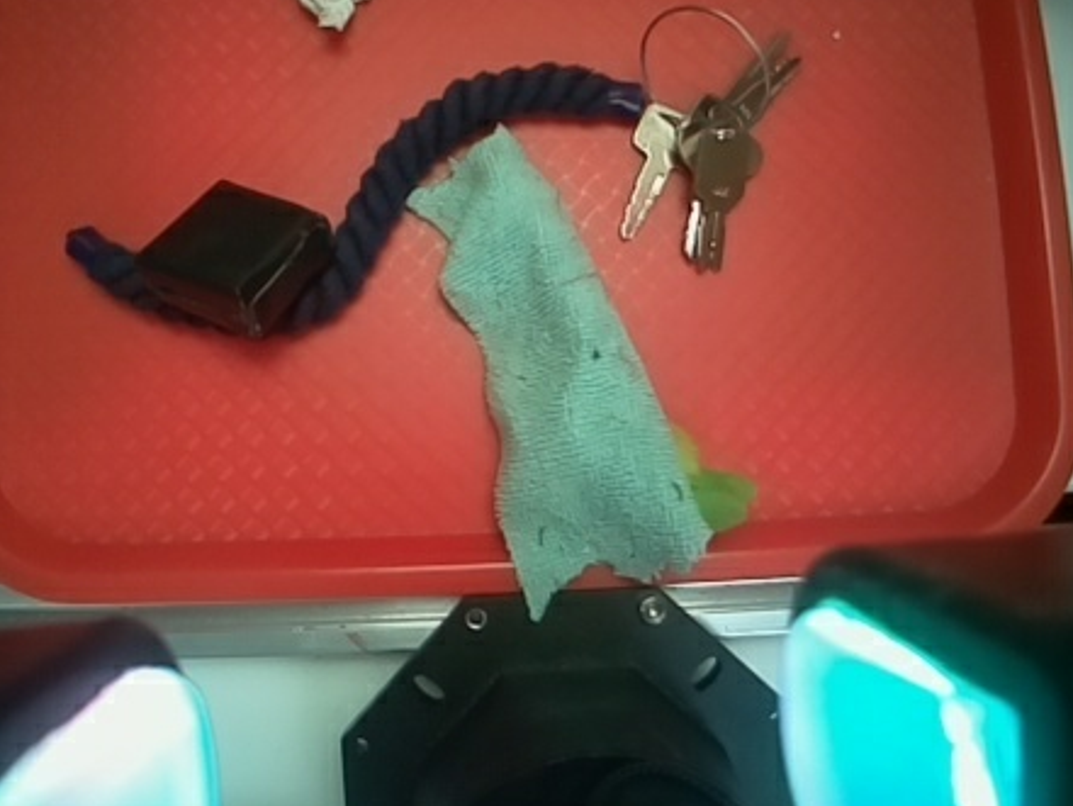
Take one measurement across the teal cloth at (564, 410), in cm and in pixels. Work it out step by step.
Actual size: about 14.9 cm
Endpoints: (474, 149), (620, 572)
Size in the image = sqrt((620 - 474)^2 + (572 - 149)^2) = 447 px
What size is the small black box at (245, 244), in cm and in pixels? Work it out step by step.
Actual size: about 4.7 cm
Endpoints: (190, 312), (282, 199)
Size in the image = sqrt((282 - 190)^2 + (312 - 199)^2) = 146 px
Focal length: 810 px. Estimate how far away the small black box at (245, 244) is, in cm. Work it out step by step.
Depth = focal length * actual size / size in the image = 810 * 4.7 / 146 = 26.1 cm
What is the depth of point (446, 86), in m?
0.29
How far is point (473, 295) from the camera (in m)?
0.28
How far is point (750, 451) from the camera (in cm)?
28.7
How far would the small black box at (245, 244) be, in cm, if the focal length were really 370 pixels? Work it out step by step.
Depth = focal length * actual size / size in the image = 370 * 4.7 / 146 = 11.9 cm
